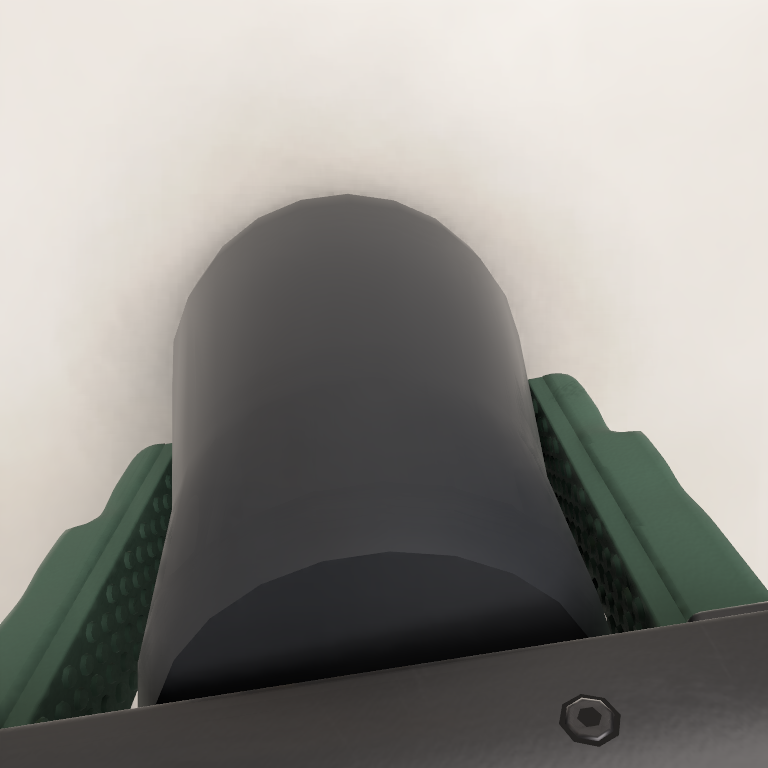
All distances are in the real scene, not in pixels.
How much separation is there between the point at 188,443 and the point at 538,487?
0.053 meters

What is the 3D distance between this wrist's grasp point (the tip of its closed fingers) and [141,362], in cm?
6.8

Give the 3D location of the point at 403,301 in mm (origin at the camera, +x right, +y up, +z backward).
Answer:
(3, 14, -112)

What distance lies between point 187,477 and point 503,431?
0.044m

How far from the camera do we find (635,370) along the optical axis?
0.605ft

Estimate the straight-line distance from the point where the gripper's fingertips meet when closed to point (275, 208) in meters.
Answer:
0.062

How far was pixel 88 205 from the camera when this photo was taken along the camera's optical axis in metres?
0.163

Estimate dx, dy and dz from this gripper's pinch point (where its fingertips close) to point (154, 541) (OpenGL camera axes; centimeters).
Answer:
(-3.8, -1.5, 2.4)

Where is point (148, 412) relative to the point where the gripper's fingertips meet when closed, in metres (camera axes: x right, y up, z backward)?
(-0.059, 0.007, -0.034)

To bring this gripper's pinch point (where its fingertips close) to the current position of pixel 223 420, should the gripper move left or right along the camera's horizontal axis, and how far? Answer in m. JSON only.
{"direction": "left", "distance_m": 0.017}

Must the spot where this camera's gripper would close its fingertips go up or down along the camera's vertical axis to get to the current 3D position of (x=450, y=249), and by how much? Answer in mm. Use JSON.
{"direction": "up", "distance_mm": 43}

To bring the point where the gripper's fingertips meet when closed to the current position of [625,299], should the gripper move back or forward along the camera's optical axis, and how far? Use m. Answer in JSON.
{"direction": "forward", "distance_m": 0.024}

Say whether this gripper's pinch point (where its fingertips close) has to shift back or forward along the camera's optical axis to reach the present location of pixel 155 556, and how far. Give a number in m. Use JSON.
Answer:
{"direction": "back", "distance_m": 0.025}

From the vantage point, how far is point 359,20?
0.487ft

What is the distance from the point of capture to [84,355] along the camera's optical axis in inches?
7.03

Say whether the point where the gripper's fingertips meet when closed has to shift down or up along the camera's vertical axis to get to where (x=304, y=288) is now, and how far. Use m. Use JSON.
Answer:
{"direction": "up", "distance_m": 0.031}

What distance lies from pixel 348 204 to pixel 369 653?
10.1cm

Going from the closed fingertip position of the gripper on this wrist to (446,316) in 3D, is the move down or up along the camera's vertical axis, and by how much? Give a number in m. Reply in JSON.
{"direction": "up", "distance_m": 0.026}

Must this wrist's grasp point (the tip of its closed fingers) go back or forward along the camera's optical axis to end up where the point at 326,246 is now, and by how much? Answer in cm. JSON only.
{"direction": "back", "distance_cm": 2.3}

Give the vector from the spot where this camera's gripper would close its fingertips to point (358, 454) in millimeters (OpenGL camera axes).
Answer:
(3, 7, 76)
